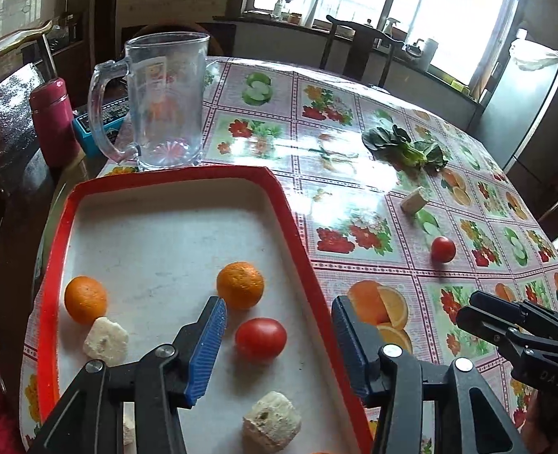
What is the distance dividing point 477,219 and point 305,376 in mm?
402

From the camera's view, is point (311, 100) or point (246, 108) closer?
point (246, 108)

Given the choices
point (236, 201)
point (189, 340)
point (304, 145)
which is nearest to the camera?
point (189, 340)

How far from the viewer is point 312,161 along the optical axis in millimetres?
325

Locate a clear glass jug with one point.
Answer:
(163,102)

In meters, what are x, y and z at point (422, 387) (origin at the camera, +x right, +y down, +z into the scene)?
(0.042, 0.046, 0.055)

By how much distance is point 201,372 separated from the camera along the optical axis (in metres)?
0.075

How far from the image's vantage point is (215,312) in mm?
103

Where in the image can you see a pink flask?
[54,122]

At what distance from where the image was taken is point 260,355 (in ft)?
0.474

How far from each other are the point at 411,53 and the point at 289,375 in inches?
71.30

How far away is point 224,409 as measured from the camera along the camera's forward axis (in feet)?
0.432

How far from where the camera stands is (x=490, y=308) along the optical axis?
15.6 centimetres

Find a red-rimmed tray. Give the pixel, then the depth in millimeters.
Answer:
(62, 230), 159 millimeters

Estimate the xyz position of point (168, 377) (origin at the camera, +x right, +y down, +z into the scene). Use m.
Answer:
(-0.035, 0.048, 0.065)

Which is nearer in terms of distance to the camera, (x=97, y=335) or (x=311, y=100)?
(x=97, y=335)

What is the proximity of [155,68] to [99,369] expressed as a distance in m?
0.219

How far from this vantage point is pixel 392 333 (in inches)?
7.57

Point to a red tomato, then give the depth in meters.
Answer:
(261,338), 0.146 meters

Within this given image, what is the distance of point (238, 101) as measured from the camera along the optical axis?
35.7 centimetres

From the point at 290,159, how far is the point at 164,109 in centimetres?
16.9
